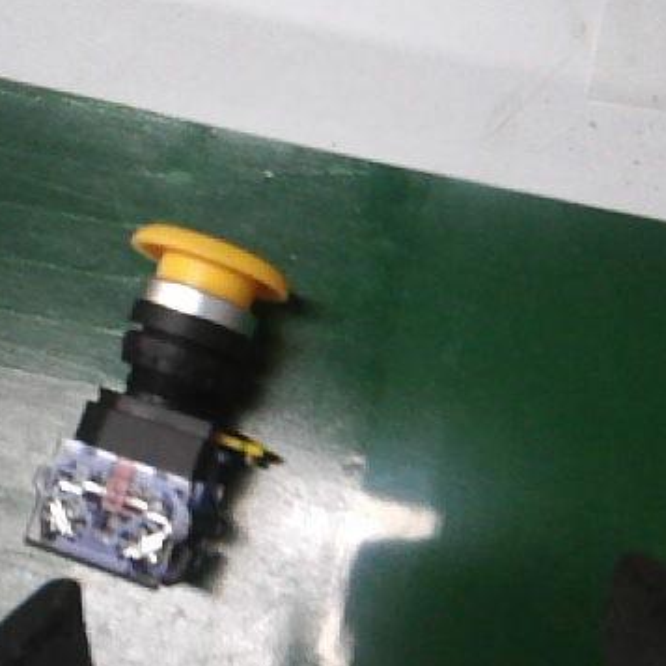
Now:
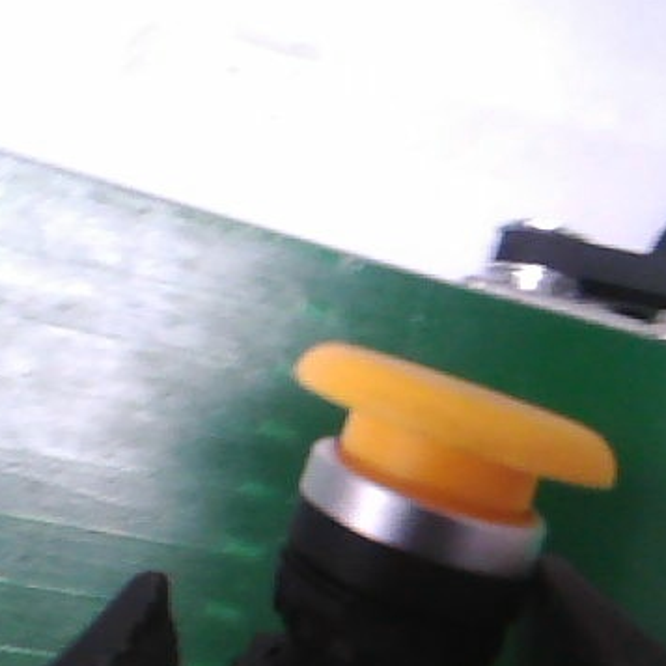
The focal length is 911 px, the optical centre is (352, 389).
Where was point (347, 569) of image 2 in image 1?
moved
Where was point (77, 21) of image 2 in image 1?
[488, 75]
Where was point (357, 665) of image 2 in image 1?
moved
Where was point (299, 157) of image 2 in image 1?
out of view
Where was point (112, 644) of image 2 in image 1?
on the gripper
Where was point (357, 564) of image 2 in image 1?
moved
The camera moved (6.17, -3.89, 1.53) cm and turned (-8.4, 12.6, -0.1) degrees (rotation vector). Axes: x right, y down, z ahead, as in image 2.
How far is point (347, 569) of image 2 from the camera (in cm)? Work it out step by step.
Same point in image 1: it moved, so can't triangulate
Depth by eye ≈ 9.8 cm
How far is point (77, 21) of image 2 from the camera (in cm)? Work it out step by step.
Same point in image 1: (488, 75)
Lens distortion: small
With the camera's turn undone = (488, 75) rotated by (8.4, -12.6, 0.1) degrees = (289, -80)
Shift in x = 289 - 77 = 212 px
Pixels from centre = 289 - 352 = -63 px
Depth = (focal length × move right - pixels from centre × move ahead) / shift = (911 × 6.17 - (-63) × 1.53) / 212 = (5620.87 - (-96.39)) / 212 = 5717.26 / 212 = 27.0 cm
